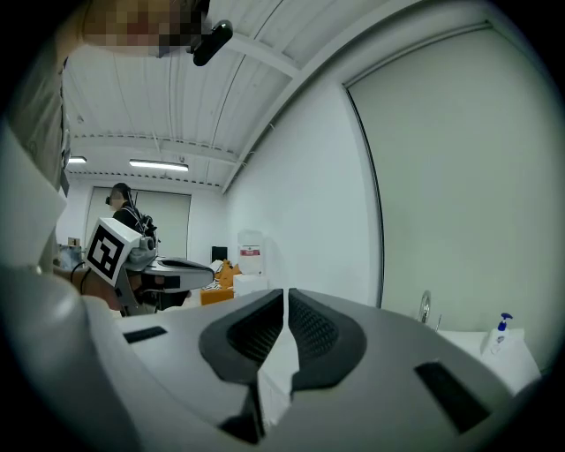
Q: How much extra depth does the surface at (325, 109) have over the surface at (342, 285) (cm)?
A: Just about 16.6 centimetres.
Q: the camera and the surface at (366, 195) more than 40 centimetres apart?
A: Yes
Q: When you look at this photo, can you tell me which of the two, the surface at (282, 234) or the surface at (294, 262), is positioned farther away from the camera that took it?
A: It would be the surface at (282, 234).
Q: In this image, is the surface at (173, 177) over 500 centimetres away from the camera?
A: No
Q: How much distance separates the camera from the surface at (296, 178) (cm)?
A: Around 109.3 centimetres.
